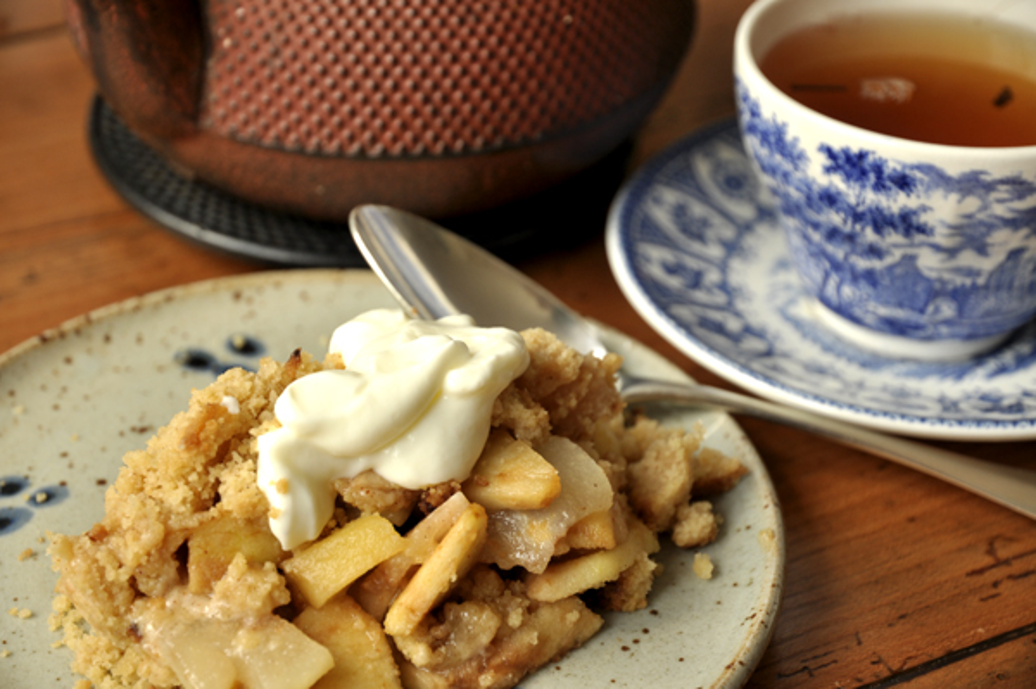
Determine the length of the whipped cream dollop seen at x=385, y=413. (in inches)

2.2

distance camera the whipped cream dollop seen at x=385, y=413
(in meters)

0.268

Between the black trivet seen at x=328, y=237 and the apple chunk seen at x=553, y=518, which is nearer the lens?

apple chunk

